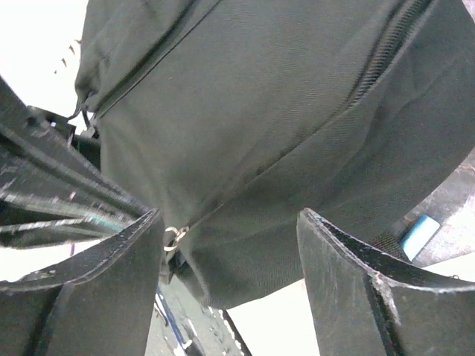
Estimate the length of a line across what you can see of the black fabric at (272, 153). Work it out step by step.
Physical size ≈ 26.7 cm
Endpoints: (101, 153), (467, 153)
Size in the image = 467 - 101 = 366 px
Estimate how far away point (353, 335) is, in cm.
8.1
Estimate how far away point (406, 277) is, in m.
0.071
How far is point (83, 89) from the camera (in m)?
0.283
